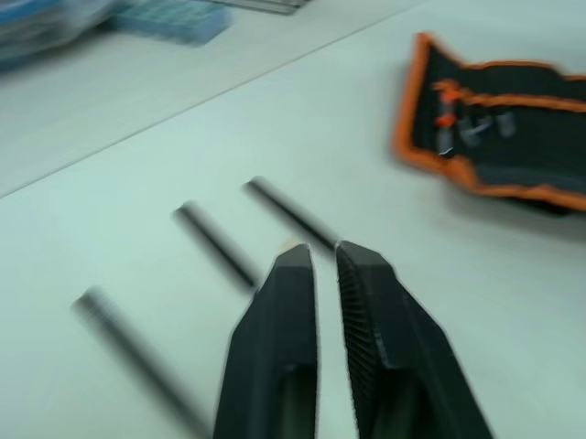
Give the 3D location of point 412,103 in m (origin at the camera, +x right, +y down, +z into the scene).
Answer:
(0.091, -0.087, 0.273)

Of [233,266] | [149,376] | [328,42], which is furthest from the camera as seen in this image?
[328,42]

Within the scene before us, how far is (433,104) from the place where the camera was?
272 mm

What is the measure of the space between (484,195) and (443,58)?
0.160 m

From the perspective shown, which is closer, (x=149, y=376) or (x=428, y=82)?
(x=149, y=376)

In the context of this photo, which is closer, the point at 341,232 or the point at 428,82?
the point at 341,232

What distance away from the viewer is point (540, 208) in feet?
0.669

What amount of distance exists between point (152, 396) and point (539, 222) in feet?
0.700

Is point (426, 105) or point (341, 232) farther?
point (426, 105)

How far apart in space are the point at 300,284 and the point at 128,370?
12.0cm

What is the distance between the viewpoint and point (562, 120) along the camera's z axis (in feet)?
0.845

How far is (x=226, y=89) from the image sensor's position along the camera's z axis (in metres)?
0.307

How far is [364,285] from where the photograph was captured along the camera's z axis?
2.84 inches

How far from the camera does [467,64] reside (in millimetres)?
309

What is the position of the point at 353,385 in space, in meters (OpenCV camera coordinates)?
(0.013, 0.034, 0.074)

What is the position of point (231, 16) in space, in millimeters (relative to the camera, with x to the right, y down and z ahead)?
(-70, -232, 413)

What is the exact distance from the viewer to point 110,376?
0.154m

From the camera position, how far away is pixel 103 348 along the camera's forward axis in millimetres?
162

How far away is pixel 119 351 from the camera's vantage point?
0.161 m

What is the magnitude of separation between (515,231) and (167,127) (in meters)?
0.243

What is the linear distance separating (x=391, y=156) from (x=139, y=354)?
18.6 centimetres

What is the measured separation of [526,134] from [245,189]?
19.6 cm

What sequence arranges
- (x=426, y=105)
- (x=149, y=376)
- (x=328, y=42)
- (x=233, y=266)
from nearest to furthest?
(x=149, y=376) < (x=233, y=266) < (x=426, y=105) < (x=328, y=42)
